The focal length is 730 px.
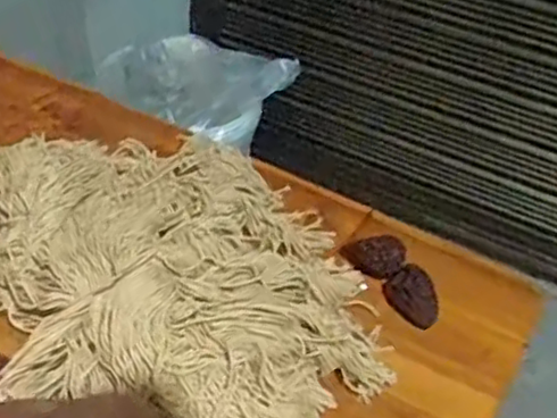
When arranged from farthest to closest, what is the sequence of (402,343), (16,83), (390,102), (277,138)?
(277,138) > (390,102) > (16,83) > (402,343)

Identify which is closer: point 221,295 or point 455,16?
point 221,295

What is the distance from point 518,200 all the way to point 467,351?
1115 millimetres

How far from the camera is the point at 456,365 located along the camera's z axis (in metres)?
0.492

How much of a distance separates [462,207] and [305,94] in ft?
1.372

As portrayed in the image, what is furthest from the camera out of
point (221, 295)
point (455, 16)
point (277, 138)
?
point (277, 138)

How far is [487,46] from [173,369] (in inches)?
42.60

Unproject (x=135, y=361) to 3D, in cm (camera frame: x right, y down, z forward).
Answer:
(-8.1, 8.7, 40.7)

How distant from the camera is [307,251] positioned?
1.813ft

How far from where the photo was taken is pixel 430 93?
1.496 m

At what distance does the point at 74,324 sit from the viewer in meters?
0.425

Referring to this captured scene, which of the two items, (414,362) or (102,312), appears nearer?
(102,312)

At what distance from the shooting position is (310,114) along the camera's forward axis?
1.683 m

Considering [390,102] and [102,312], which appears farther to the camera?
[390,102]

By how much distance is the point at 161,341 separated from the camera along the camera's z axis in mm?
410

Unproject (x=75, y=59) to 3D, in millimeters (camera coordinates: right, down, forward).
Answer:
(-346, -255, 1233)

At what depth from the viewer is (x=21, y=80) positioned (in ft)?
2.259

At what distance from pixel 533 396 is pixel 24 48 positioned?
3.336 feet

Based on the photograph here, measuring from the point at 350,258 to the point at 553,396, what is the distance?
0.900 m

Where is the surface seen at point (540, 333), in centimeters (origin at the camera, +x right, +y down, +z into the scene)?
(46.2, 22.3, 134.8)

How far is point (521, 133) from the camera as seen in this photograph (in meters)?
1.434

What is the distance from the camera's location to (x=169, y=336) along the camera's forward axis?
41.3 cm

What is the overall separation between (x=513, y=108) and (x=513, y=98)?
0.021m
